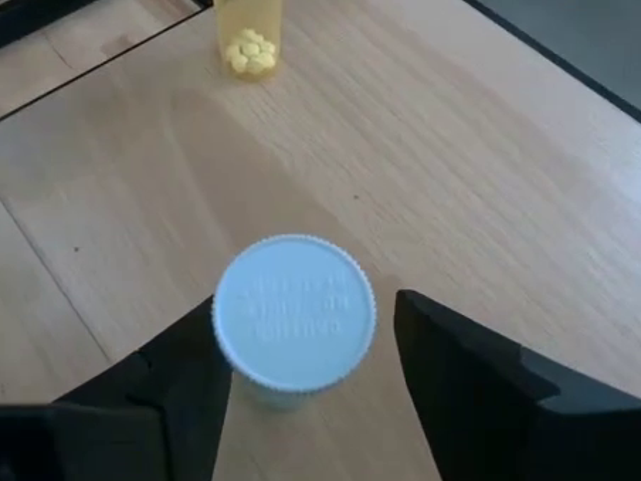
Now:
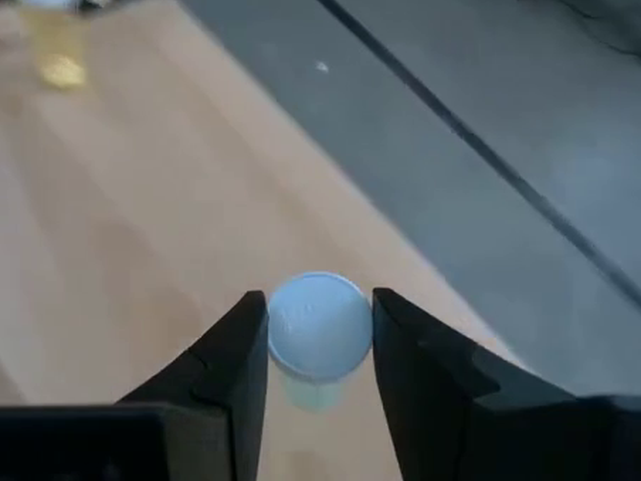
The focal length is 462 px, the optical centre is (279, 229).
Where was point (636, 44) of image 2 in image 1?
out of view
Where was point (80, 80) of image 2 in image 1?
[273, 57]
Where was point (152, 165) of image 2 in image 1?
[399, 174]
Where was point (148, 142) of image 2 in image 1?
[384, 139]
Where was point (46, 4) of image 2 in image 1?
out of view
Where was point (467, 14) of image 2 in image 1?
out of view
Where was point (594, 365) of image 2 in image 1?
out of view
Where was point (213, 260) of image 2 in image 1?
[535, 328]
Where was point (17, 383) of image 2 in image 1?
out of view
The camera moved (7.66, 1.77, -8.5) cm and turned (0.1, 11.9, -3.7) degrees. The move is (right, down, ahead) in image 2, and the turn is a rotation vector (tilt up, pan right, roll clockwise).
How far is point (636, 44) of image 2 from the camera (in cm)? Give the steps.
In image 1: out of view, so can't triangulate
Depth: about 230.7 cm
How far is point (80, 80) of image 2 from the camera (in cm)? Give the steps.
In image 1: (273, 57)
Lens distortion: small
With the camera's turn undone = (273, 57) rotated by (-0.1, -11.9, 3.7) degrees = (187, 51)
Disparity in x = 187 - 80 = 107 px
Pixels from centre = 187 - 279 = -92 px
Depth = (focal length * move right - pixels from centre * move ahead) / disparity = (462 * 7.66 - (-92) * (-8.5)) / 107 = (3538.92 - 782) / 107 = 2756.92 / 107 = 25.8 cm
